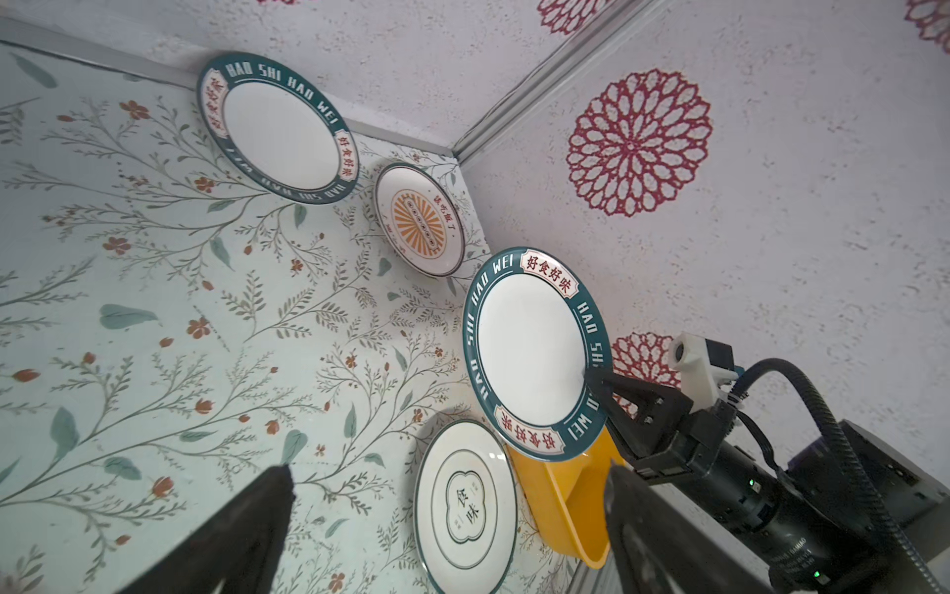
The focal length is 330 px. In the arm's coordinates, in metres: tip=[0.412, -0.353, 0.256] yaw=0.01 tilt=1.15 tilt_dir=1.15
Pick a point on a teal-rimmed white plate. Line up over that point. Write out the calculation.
Teal-rimmed white plate: at (466, 504)
Going straight down, the gripper lands at: (214, 491)
Error right in the image: about 0.281 m
Error up in the image: about -0.013 m
Image right, in the arm's axes = (cos(yaw), sin(yaw)) = (cos(0.01), sin(0.01)) = (1.000, 0.010)
Image up, in the arm's axes = (-sin(yaw), cos(yaw)) = (-0.010, 1.000)
Move = error right * image right + error up * image up = 0.281 * (1.000, 0.010) + (-0.013) * (-0.010, 1.000) = (0.281, -0.010) m
Goal = tip + move = (0.412, -0.353) + (0.281, -0.010) = (0.693, -0.363) m
Distance to move = sqrt(0.281^2 + (-0.010)^2) = 0.281 m
Lined up before the move (within 0.02 m)? 0.281 >= 0.02, so no
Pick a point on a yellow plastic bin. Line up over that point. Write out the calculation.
Yellow plastic bin: at (555, 508)
Going straight down, the gripper lands at: (214, 491)
Error right in the image: about 0.395 m
Error up in the image: about -0.020 m
Image right, in the arm's axes = (cos(yaw), sin(yaw)) = (cos(0.01), sin(0.01)) = (1.000, 0.010)
Image up, in the arm's axes = (-sin(yaw), cos(yaw)) = (-0.010, 1.000)
Move = error right * image right + error up * image up = 0.395 * (1.000, 0.010) + (-0.020) * (-0.010, 1.000) = (0.395, -0.016) m
Goal = tip + move = (0.412, -0.353) + (0.395, -0.016) = (0.807, -0.369) m
Distance to move = sqrt(0.395^2 + (-0.016)^2) = 0.395 m
Lined up before the move (within 0.02 m)? 0.395 >= 0.02, so no
